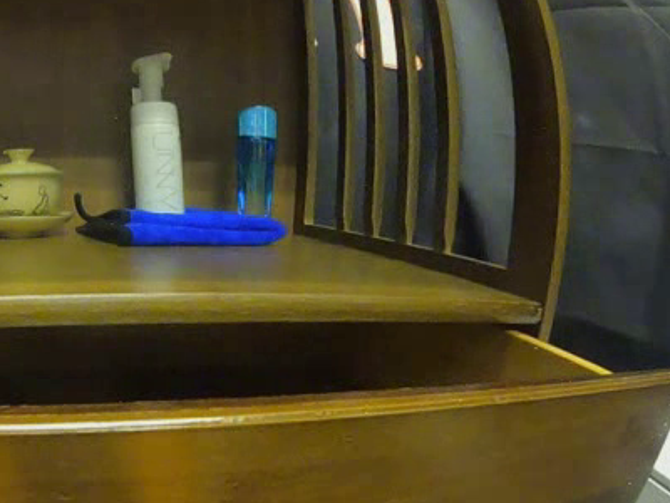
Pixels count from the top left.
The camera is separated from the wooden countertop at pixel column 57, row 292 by 20 centimetres.
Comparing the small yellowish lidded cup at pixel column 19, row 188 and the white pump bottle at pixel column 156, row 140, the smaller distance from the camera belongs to the small yellowish lidded cup.
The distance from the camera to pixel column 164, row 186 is 46 centimetres.
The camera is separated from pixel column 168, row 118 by 47 centimetres.
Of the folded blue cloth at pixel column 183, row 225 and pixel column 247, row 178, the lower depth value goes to the folded blue cloth at pixel column 183, row 225.
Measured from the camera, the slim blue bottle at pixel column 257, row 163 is 50 centimetres away.
